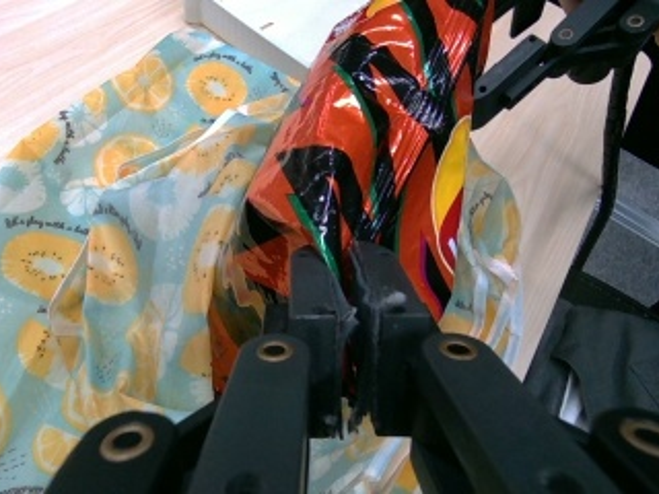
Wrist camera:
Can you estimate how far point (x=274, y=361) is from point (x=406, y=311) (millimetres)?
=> Close to 26 millimetres.
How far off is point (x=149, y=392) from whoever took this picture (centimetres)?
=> I'd say 22.9 centimetres.
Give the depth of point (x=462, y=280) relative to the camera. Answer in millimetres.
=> 327 millimetres from the camera.
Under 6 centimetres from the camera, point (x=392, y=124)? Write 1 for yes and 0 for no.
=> 0
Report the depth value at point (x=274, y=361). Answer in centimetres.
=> Its depth is about 6.9 centimetres.
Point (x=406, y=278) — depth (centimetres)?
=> Around 9.1 centimetres.
